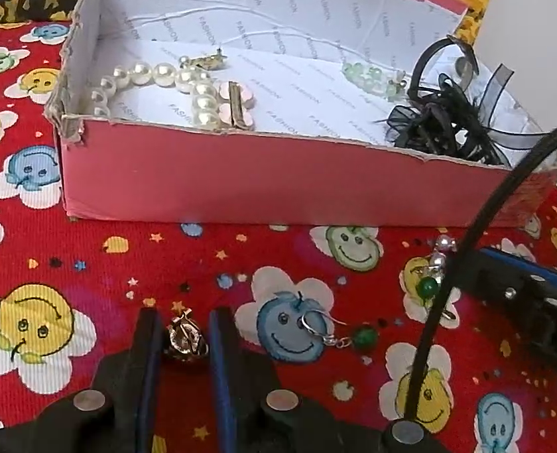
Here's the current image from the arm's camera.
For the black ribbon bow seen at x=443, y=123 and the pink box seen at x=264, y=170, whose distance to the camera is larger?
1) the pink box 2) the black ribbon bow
2) the black ribbon bow
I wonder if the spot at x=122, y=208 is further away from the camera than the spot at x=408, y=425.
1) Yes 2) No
1) Yes
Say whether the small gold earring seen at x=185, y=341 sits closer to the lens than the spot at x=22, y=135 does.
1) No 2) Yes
2) Yes
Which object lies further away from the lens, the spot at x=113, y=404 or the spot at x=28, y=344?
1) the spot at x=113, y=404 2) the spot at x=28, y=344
2) the spot at x=28, y=344
